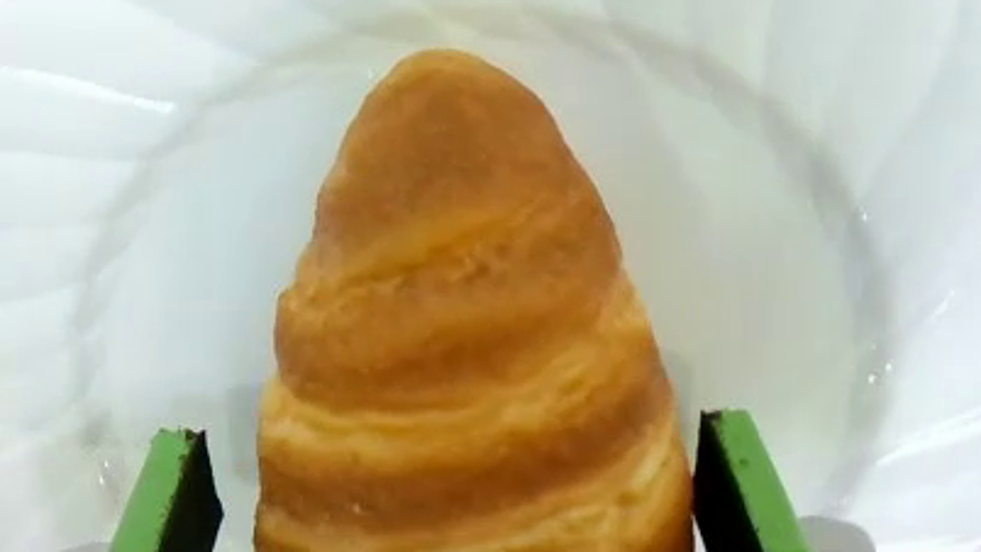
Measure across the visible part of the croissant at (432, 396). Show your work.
Physical size ≈ 5.7 cm
Opposite edges: (262, 396), (674, 396)
Size in pixels = 674 - 262 = 412 px
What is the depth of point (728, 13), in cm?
11.5
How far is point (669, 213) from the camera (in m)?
0.13
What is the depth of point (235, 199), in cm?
13.3
